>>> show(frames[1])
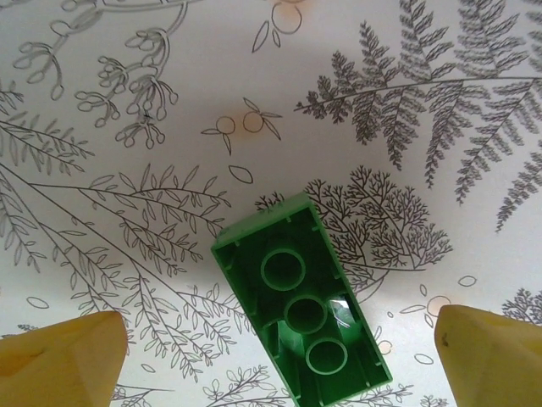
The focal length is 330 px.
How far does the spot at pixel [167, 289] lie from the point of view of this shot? 12.0cm
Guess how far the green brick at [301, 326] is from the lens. 10.3cm
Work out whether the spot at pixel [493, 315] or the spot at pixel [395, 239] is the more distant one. The spot at pixel [395, 239]
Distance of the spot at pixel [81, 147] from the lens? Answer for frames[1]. 11.0cm
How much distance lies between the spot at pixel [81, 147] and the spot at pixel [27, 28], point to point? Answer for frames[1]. 3.9cm
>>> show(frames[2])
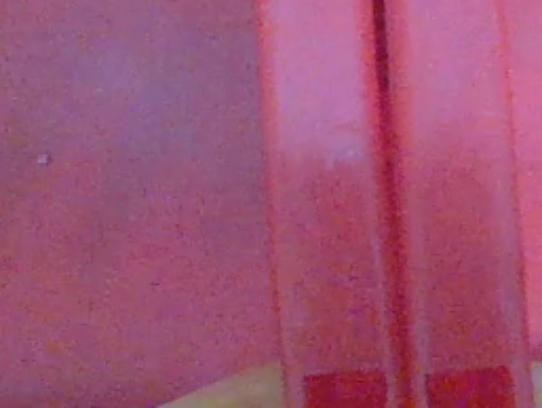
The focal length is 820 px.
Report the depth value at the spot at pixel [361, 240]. 6.4cm
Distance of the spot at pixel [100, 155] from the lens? 13.5cm
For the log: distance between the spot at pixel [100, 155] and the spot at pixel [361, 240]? 7.9cm
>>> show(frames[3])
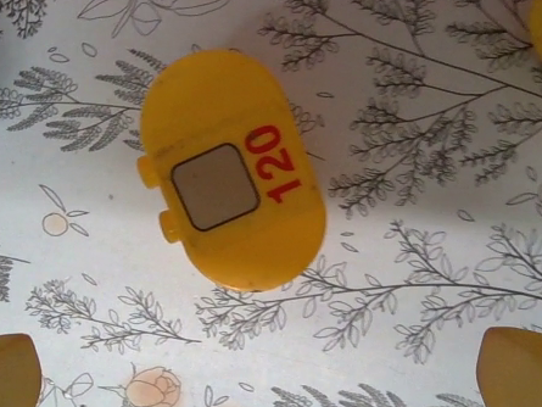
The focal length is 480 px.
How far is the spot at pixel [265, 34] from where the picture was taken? 14.5cm
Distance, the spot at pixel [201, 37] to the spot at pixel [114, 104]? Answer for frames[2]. 1.7cm
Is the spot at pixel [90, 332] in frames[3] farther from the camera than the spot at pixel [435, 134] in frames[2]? Yep
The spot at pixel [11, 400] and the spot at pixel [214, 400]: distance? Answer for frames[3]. 8.9cm
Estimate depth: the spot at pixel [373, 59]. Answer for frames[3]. 14.5cm
